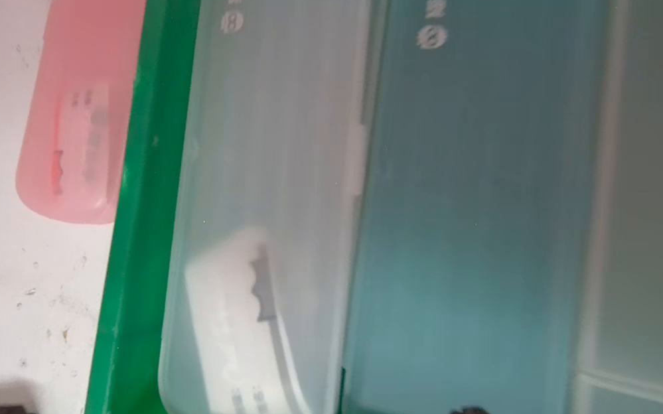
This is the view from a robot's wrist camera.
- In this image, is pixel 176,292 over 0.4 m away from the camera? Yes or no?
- no
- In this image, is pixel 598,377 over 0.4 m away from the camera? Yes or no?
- no
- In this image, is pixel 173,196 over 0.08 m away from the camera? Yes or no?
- yes
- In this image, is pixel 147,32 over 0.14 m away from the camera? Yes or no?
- yes
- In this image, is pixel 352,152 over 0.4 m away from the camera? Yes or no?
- no
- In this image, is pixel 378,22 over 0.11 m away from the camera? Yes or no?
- yes
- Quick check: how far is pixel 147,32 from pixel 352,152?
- 0.101 m
